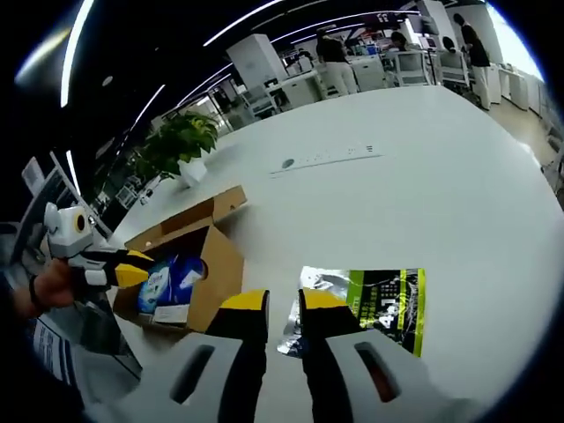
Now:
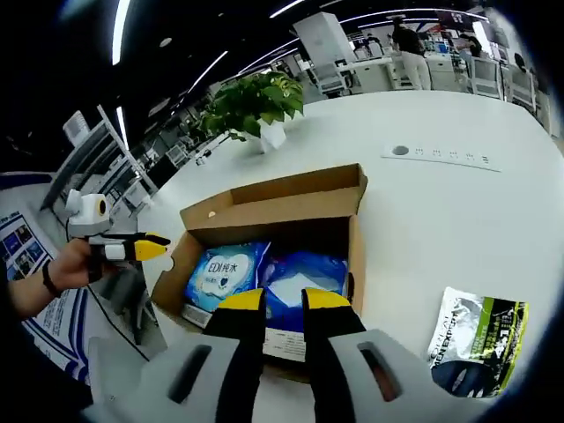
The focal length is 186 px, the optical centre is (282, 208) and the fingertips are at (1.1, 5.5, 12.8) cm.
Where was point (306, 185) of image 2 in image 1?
[202, 212]
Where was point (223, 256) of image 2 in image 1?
[156, 272]
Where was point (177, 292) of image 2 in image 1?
[132, 304]
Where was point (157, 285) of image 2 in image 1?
[116, 300]
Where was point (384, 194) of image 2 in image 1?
[264, 206]
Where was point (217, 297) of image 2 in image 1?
[154, 301]
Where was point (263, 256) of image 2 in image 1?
[173, 265]
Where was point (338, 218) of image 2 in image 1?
[202, 230]
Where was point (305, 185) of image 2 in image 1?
[202, 212]
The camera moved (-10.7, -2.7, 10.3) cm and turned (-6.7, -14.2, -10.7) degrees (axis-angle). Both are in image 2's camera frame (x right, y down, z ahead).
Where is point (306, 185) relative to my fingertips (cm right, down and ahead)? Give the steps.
Same point in image 1: (202, 212)
Lens distortion: too large to triangulate
Depth ≈ 34.7 cm
Right of the camera = (x - centre x) · depth / focal length = (306 - 282) · 34.7 / 186 = 4.5 cm
Down from the camera = (y - centre y) · depth / focal length = (185 - 208) · 34.7 / 186 = -4.3 cm
Offset = (right, down, depth) - fingertips = (4.5, -4.3, 34.7) - (1.1, 5.5, 12.8) = (3.4, -9.8, 21.9) cm
Would the fingertips close on that exact spot? no
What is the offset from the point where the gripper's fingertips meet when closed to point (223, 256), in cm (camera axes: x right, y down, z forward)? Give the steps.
Same point in image 1: (156, 272)
Lens distortion: too large to triangulate
Depth ≈ 28.6 cm
Right of the camera ≈ -9.7 cm
Down from the camera ≈ 7.9 cm
Offset = (right, down, depth) - fingertips = (-9.7, 7.9, 28.6) - (1.1, 5.5, 12.8) = (-10.8, 2.4, 15.8) cm
Would the fingertips close on that exact spot? no
